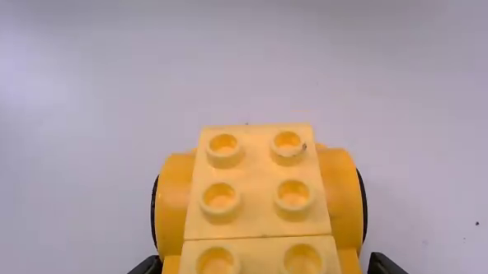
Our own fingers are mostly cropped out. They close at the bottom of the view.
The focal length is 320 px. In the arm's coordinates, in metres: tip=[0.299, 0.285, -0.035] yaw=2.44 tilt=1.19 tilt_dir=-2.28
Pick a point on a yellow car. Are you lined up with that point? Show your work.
Yellow car: at (260, 220)
Where the gripper would land if lowered vertically: (267, 273)
Offset right in the picture ~ -0.002 m
Offset up in the picture ~ -0.003 m
Picture right, in the arm's axes = (cos(yaw), sin(yaw)) = (cos(2.44), sin(2.44)) = (-0.764, 0.645)
Picture up, in the arm's axes = (-sin(yaw), cos(yaw)) = (-0.645, -0.764)
Move = offset right * picture right + offset up * picture up = -0.002 * (-0.764, 0.645) + (-0.003) * (-0.645, -0.764) = (0.003, 0.001) m
Goal = tip + move = (0.299, 0.285) + (0.003, 0.001) = (0.302, 0.286) m
Length of the move = sqrt(0.003**2 + 0.001**2) = 0.003 m
Lined up (within 0.02 m)? 0.003 < 0.02, so yes
